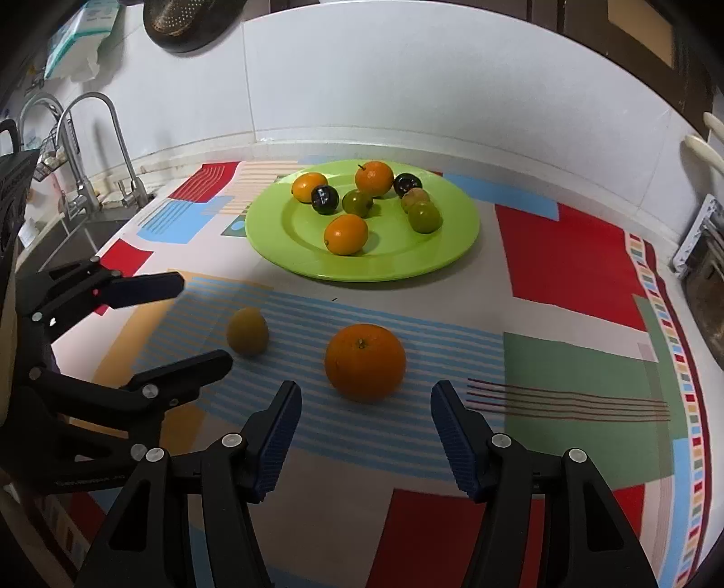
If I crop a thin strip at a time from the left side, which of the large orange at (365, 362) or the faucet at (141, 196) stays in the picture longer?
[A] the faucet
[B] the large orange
B
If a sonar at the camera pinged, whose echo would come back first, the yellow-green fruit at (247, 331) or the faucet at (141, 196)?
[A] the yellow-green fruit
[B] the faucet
A
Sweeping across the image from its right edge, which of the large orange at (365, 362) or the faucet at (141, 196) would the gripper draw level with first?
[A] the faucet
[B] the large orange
B
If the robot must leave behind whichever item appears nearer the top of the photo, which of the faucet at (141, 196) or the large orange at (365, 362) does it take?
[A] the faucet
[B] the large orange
B
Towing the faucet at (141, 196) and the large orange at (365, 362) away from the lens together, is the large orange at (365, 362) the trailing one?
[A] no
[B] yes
B
